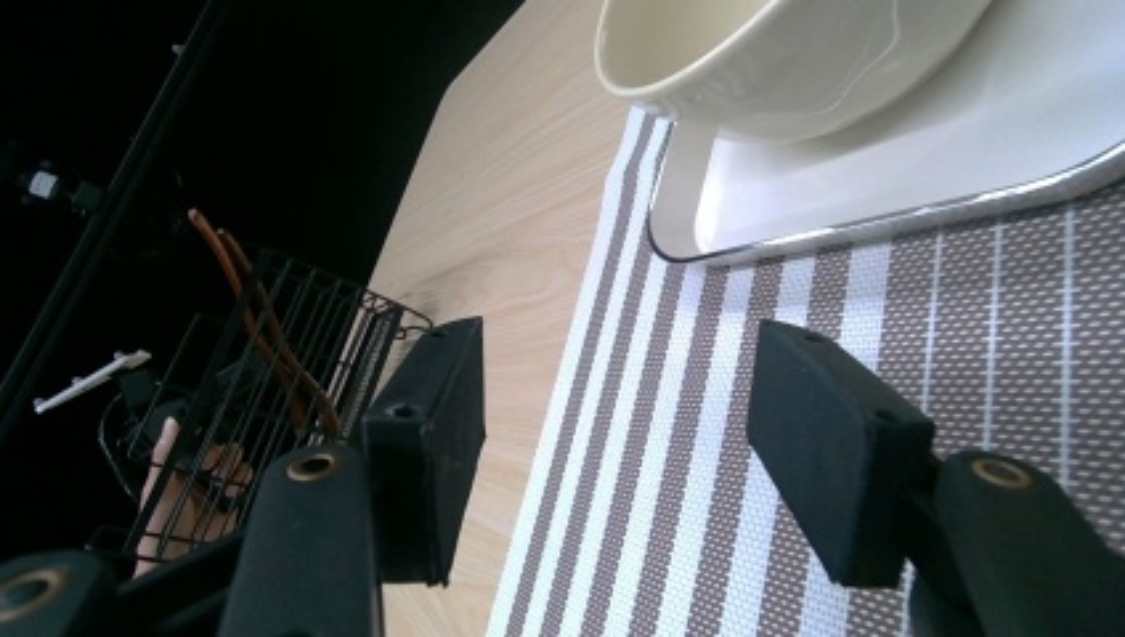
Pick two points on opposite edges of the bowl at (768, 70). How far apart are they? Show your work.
Actual size ≈ 9.4 cm
Edges: (598, 70), (935, 70)
Apparent size = 935 - 598 = 337 px
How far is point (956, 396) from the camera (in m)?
0.13
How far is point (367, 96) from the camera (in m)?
1.31
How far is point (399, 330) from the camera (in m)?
0.49
